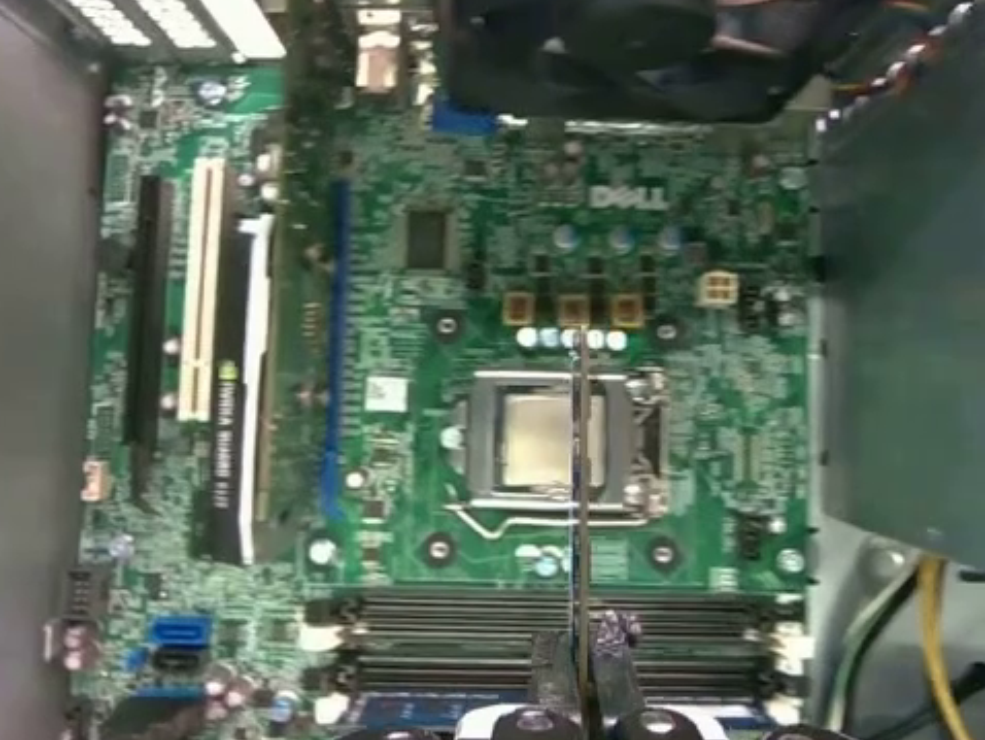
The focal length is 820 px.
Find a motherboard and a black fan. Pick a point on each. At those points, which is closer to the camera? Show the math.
Motherboard: at (355, 287), depth ≈ 27.9 cm
Black fan: at (629, 3), depth ≈ 17.2 cm
Compare the depths: 17.2 < 27.9
Closer to the camera: black fan
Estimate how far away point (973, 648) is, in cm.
28.6
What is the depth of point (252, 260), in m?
0.208
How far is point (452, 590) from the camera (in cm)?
27.0
